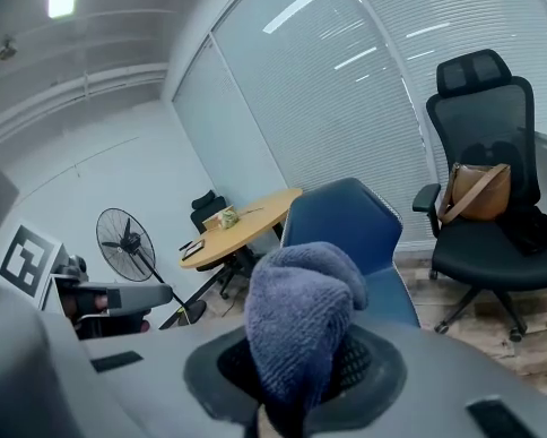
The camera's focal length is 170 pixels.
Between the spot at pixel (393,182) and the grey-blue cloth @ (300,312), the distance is 113 centimeters.
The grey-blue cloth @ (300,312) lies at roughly 7 centimeters from the camera.
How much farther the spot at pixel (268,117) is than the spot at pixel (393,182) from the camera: 30 centimeters.
